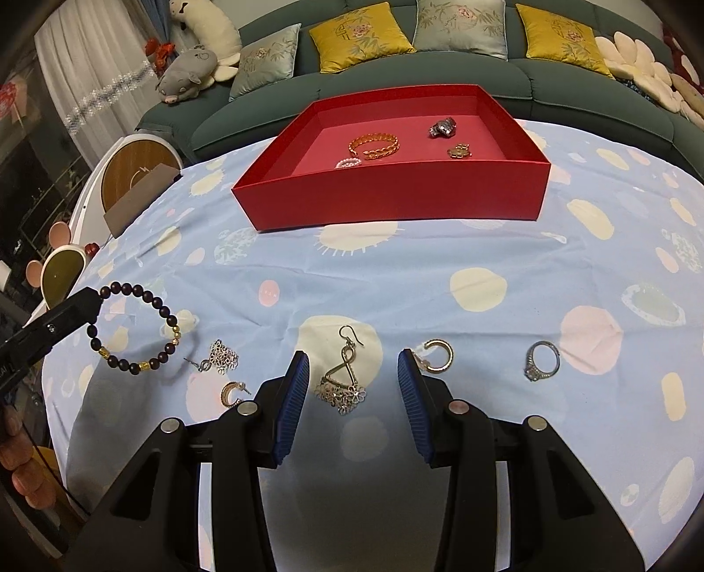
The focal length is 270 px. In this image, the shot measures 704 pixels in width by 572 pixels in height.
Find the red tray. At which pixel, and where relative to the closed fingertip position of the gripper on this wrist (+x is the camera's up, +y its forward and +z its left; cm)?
(396, 198), offset (9.7, 5.2, -3.0)

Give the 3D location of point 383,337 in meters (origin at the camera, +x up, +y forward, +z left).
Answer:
(-0.028, 0.144, -0.017)

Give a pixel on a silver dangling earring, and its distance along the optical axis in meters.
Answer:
(345, 374), 0.137 meters

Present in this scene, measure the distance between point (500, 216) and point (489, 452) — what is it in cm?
16.7

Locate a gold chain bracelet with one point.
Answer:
(374, 143)

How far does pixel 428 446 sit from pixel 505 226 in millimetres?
162

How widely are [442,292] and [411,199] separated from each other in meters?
0.070

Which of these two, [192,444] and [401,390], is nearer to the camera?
[192,444]

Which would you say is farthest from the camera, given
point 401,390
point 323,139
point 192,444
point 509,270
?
point 323,139

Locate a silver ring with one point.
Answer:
(542, 361)

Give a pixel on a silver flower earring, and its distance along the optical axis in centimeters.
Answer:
(220, 357), 16.3 centimeters

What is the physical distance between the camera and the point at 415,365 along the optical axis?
0.340ft

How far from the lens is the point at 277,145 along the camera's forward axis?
0.839ft

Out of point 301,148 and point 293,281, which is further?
point 301,148

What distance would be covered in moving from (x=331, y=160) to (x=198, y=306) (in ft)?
0.684

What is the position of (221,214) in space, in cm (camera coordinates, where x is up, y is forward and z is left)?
(8.3, 28.4, 15.3)

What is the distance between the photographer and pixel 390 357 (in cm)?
13.6

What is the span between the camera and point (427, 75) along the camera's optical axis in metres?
0.629

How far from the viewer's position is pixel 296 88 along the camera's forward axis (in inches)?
32.28

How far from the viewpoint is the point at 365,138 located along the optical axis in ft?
0.972

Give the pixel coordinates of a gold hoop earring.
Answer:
[438, 354]

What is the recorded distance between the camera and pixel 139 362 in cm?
17.8

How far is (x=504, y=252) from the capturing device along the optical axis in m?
0.156
